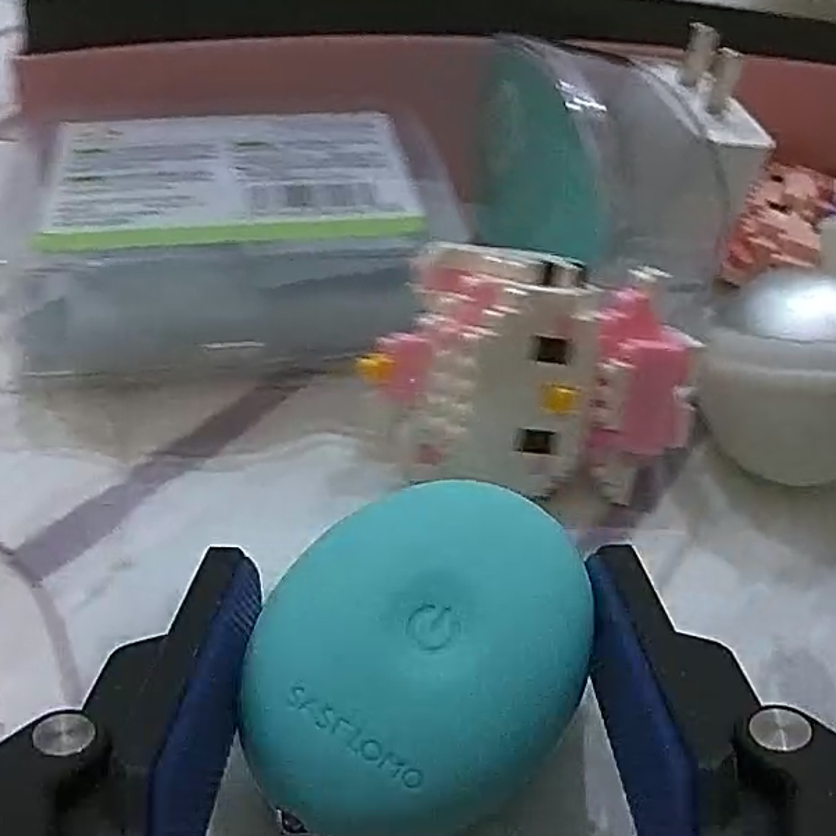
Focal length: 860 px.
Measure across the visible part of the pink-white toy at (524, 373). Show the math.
Real size ≈ 5.7 cm
Opposite edges: (374, 350), (692, 400)
Size in pixels = √((692 - 374)² + (400 - 350)²) = 322 px
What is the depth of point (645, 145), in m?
0.170
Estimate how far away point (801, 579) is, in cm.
14.1
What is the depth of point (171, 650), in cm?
8.9
